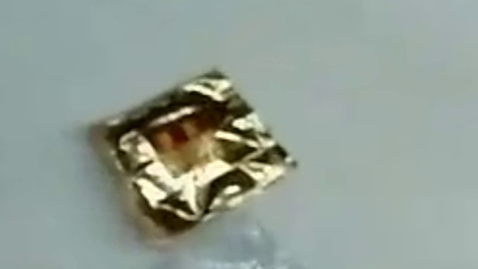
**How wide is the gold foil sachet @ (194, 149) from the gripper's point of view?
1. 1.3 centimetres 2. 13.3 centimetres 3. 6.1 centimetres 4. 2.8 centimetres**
3

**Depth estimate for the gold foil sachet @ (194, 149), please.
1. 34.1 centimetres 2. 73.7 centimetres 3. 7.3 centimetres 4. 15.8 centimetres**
4

